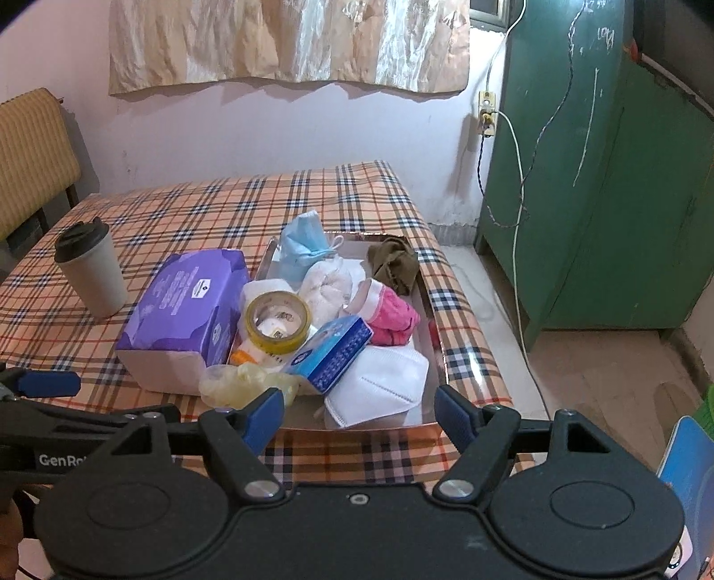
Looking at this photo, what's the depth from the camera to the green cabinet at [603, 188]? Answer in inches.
~21.3 inches
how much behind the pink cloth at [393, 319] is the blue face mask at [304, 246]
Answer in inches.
~2.6 inches
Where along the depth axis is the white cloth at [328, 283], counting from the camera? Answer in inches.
~12.9 inches
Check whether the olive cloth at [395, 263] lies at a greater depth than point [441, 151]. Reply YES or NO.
NO
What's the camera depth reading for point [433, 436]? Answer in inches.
~9.9 inches
